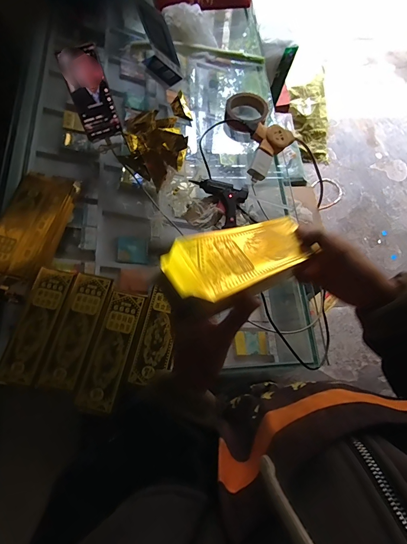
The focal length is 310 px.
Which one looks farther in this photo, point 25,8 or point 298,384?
point 25,8

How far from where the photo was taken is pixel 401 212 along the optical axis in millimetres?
1552

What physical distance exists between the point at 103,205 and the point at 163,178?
169 millimetres

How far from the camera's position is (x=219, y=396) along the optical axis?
0.460m

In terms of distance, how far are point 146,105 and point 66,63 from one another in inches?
12.50

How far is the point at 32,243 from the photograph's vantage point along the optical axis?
564mm

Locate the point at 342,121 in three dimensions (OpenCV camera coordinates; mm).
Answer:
(797, -862, 1790)

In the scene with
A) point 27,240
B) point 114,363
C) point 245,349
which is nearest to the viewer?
point 114,363

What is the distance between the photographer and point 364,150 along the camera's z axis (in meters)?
1.723

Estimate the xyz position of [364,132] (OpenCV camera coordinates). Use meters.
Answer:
(0.908, -0.786, 1.758)

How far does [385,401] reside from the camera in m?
0.286

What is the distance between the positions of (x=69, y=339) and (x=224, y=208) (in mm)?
371

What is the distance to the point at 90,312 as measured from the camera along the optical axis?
1.710ft

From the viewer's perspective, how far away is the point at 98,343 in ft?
1.645

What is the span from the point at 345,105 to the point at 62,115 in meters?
1.927

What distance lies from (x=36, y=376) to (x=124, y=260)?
290mm

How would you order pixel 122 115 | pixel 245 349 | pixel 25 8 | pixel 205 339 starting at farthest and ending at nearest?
1. pixel 25 8
2. pixel 122 115
3. pixel 245 349
4. pixel 205 339

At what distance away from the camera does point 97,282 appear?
541mm

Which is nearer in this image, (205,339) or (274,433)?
(274,433)

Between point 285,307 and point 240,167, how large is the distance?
1.407ft

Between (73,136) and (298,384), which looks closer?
(298,384)

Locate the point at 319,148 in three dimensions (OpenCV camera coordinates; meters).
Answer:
(0.623, -0.663, 1.676)

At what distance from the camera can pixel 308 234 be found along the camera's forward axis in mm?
390
